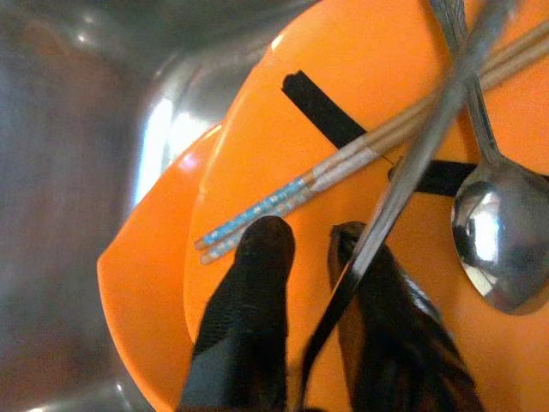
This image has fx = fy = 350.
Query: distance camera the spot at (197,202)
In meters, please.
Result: about 0.209 m
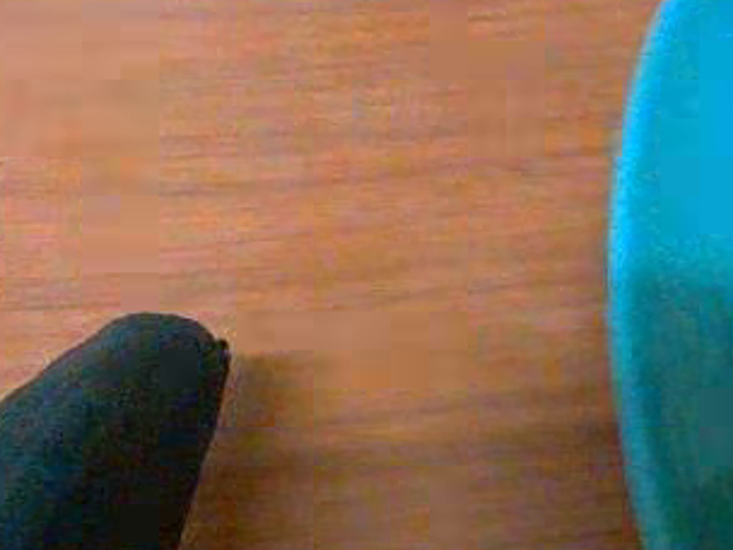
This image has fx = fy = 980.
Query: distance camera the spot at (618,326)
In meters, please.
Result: about 0.086 m
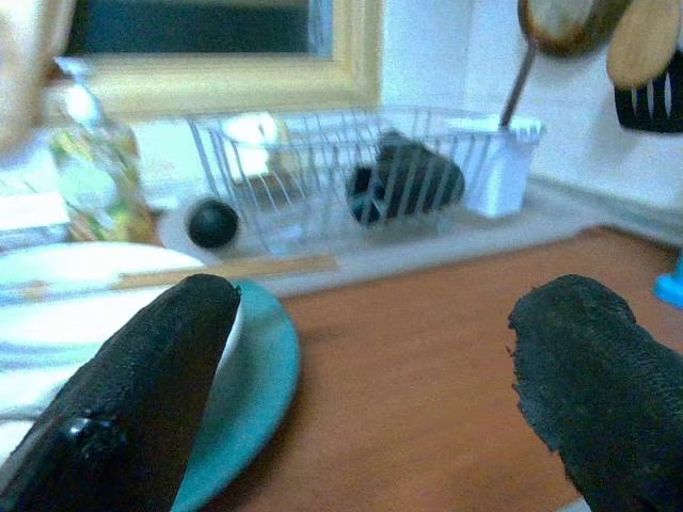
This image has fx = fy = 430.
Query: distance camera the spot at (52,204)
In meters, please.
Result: about 0.512 m
